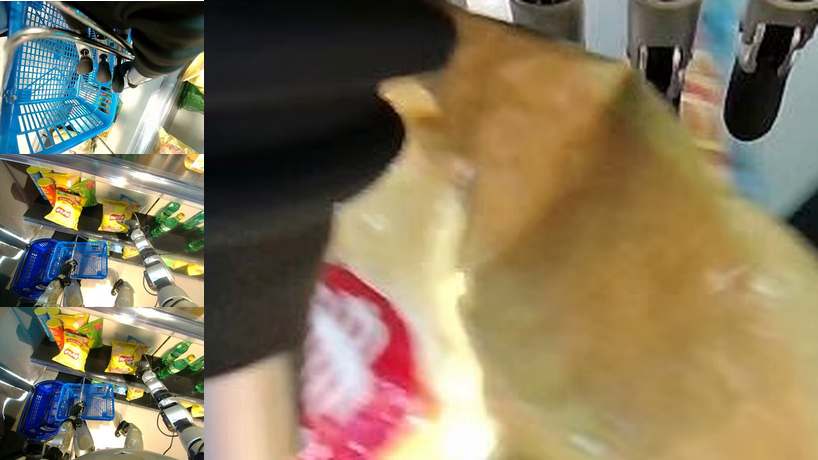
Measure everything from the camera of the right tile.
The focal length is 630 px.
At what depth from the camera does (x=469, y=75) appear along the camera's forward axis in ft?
0.40

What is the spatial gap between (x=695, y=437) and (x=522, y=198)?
5.8cm

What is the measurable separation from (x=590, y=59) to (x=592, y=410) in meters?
0.07

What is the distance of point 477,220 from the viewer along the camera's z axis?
0.408 ft

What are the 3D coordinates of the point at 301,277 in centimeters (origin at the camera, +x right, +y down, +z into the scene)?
(-2.2, 0.5, 6.8)

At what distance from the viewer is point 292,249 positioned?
6.5 cm

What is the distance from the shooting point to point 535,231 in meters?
0.13

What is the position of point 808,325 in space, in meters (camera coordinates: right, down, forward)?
(0.060, 0.019, 0.124)

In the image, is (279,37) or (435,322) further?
(435,322)

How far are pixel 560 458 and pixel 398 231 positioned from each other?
0.192ft

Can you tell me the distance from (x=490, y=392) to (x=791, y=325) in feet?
0.20

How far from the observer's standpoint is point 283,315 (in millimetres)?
69

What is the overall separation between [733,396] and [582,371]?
3.0 cm

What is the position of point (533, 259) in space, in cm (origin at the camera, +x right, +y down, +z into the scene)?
(0.5, 0.6, 12.7)

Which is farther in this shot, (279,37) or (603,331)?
(603,331)

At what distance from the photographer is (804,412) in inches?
4.69

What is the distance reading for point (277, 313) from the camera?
0.07 m

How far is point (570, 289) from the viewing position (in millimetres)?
126

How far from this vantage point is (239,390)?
0.07 metres
